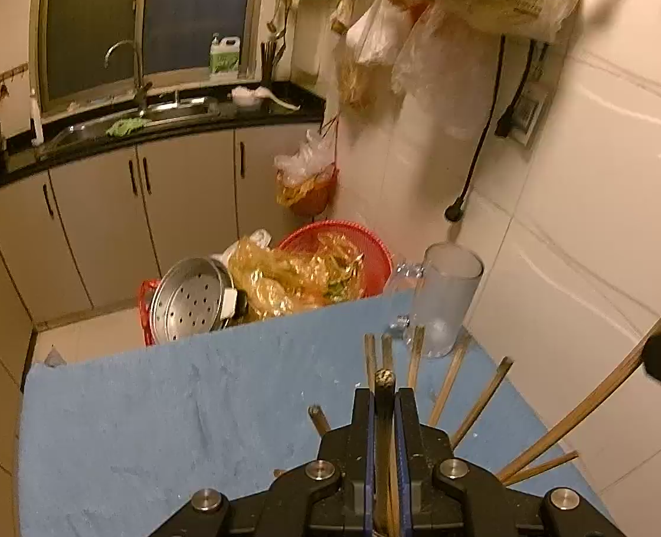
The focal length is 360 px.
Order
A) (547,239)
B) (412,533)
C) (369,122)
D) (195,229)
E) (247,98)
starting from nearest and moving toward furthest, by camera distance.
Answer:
(412,533)
(547,239)
(369,122)
(247,98)
(195,229)

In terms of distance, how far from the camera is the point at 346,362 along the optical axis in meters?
0.48

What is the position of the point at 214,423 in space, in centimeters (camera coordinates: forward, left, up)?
(38.5, 14.2, -17.8)

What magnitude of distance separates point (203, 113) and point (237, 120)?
0.598 ft

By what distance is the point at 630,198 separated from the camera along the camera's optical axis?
344mm

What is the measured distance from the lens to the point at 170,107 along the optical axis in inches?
53.70

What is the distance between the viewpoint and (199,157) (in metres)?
1.22

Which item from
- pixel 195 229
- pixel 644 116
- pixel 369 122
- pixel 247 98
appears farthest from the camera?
pixel 195 229

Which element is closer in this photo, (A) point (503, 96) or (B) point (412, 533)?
(B) point (412, 533)

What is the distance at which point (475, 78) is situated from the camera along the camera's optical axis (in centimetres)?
51.1

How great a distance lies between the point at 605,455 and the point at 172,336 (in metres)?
0.92

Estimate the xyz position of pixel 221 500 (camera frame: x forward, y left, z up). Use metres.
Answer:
(0.065, 0.026, -0.050)

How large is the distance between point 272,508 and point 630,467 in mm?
591

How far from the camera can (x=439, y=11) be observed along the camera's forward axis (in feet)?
1.49

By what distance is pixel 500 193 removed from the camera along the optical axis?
22.64 inches

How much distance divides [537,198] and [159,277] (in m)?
1.44

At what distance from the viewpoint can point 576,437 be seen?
17.72 inches

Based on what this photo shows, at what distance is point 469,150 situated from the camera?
24.77 inches

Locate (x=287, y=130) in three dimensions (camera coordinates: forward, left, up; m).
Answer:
(1.275, 0.168, 0.514)

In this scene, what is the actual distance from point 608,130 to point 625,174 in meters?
0.07

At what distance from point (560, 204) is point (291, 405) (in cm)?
47.6

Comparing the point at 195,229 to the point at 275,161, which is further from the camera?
the point at 195,229

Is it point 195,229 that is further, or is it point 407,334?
point 195,229
